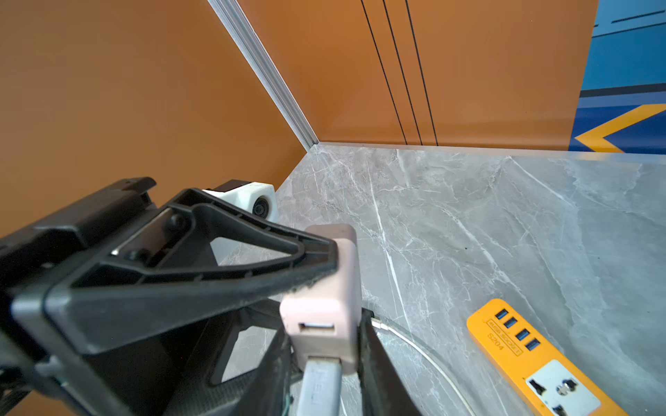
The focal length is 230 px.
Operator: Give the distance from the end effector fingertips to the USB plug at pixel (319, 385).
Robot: The USB plug at pixel (319, 385) is 1.8 cm away.
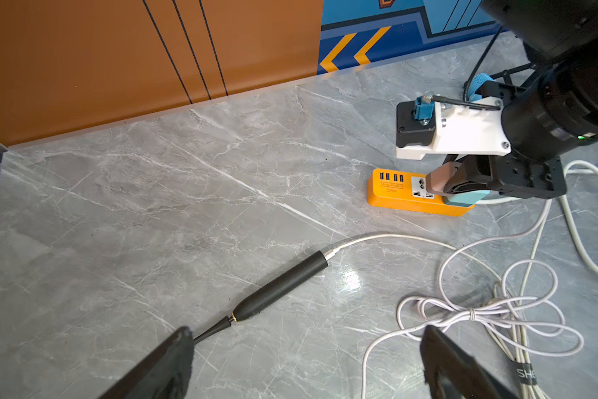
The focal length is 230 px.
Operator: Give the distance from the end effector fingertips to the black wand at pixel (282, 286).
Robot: The black wand at pixel (282, 286) is 22.1 cm away.
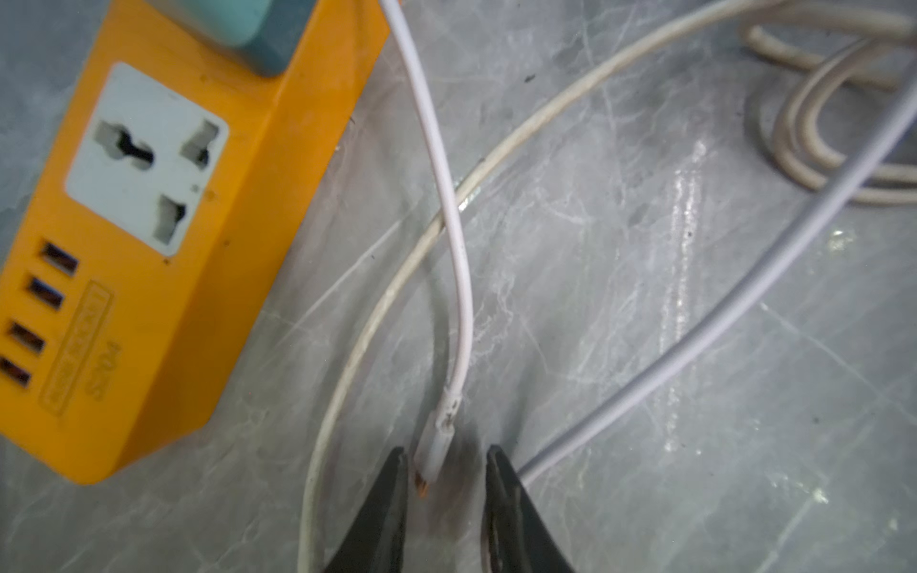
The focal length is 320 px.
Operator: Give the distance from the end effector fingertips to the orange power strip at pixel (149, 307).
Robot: The orange power strip at pixel (149, 307) is 8.8 cm away.
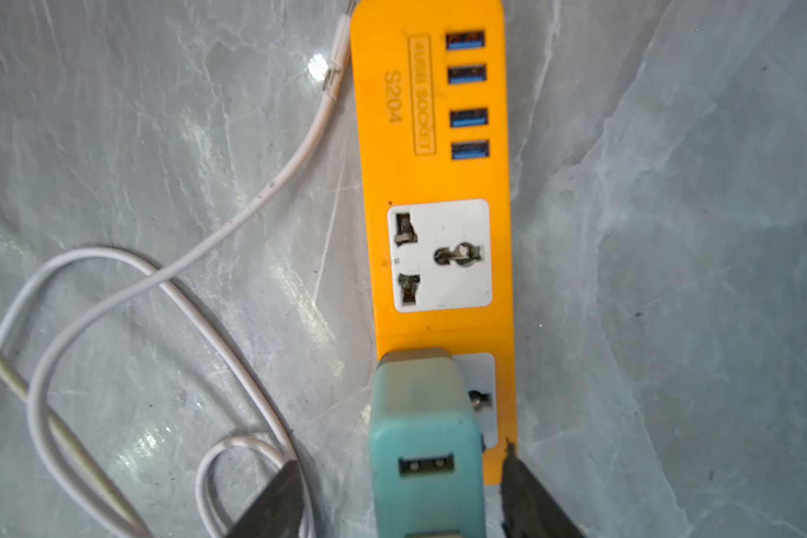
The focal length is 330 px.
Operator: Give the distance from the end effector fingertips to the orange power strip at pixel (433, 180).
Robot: The orange power strip at pixel (433, 180) is 8.6 cm away.
